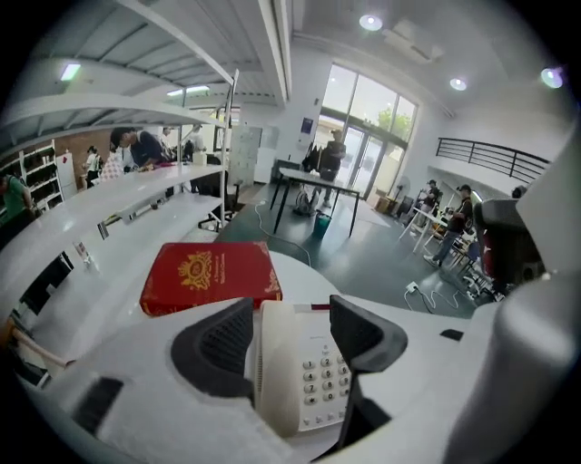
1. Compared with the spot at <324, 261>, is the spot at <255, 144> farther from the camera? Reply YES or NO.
YES
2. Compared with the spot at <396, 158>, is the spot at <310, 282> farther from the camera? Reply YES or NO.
NO
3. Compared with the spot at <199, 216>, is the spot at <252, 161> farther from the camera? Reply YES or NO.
YES
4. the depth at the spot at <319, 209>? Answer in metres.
The spot at <319, 209> sits about 2.90 m away.
